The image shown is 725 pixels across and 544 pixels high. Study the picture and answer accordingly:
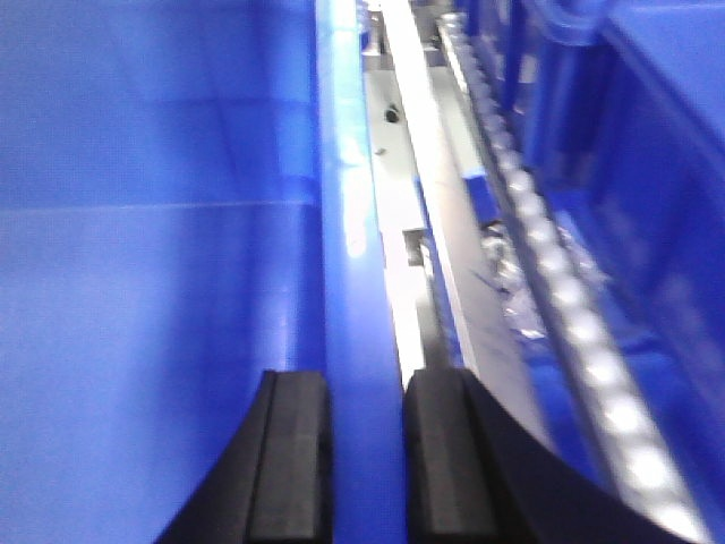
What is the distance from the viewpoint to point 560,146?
47.5cm

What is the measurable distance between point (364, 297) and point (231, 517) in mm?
88

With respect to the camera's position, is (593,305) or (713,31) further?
(593,305)

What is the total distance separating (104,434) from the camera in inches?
10.62

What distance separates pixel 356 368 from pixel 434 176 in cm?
42.7

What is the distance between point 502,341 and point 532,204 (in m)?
0.174

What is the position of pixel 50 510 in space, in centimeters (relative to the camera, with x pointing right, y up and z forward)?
(-14.8, -12.2, 27.0)

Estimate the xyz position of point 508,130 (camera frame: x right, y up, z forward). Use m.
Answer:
(0.158, 0.132, 0.598)

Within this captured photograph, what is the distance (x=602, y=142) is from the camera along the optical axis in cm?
43.7

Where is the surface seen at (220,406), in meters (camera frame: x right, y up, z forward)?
(-0.071, -0.077, 0.286)

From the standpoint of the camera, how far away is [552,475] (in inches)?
2.99

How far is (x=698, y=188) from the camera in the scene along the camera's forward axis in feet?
1.032

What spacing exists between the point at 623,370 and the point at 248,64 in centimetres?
31.7

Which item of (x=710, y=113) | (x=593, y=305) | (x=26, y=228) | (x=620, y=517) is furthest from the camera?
(x=593, y=305)

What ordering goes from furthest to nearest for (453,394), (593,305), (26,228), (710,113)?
(593,305)
(26,228)
(710,113)
(453,394)

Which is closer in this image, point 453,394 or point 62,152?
point 453,394

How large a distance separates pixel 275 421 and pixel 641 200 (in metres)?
0.357

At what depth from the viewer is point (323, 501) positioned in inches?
3.24

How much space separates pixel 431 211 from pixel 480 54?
303 millimetres

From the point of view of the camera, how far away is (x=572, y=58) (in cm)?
40.7

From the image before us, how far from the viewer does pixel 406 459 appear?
0.101 metres

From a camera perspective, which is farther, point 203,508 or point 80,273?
point 80,273

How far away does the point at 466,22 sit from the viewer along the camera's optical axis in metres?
0.749
